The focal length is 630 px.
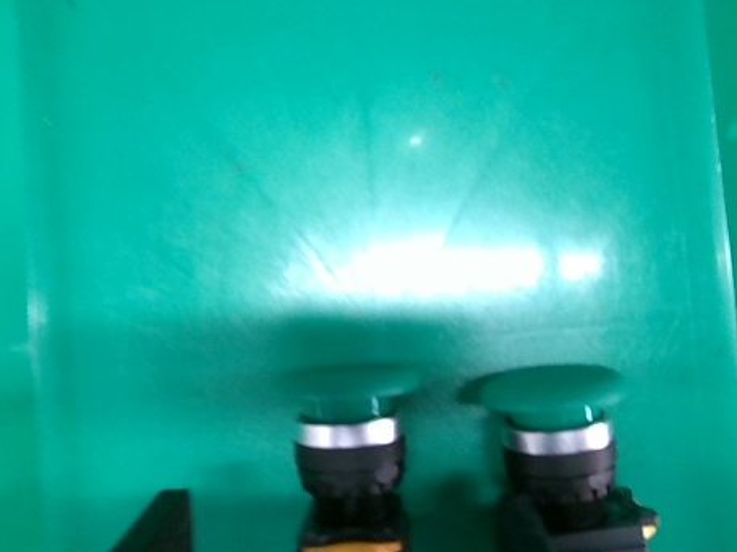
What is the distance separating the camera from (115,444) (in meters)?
0.191

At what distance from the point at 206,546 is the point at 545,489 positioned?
102 mm

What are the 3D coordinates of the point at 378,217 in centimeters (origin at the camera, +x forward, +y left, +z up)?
(19.1, -0.3, 1.8)

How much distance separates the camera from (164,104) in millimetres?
196

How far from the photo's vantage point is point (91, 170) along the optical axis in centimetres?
19.6

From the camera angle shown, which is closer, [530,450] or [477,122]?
[530,450]

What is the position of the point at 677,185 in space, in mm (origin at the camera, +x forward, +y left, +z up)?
(186, -94, 27)

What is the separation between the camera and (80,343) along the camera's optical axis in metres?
0.193

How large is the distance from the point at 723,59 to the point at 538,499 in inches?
5.57

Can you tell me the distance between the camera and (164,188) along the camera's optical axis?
0.639 feet

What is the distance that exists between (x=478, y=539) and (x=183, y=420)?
95 mm

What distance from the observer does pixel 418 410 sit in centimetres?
18.6

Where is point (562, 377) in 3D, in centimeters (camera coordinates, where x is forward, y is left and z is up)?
(17.4, -5.5, -2.9)

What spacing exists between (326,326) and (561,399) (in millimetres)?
71

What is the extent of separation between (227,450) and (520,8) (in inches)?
6.38

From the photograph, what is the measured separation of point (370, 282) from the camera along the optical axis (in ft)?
0.622

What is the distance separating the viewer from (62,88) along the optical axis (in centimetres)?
19.8

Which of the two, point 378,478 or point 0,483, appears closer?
point 378,478

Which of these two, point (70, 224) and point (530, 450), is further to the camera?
point (70, 224)

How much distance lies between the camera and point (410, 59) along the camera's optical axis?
193 mm

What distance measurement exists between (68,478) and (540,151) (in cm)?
17.4
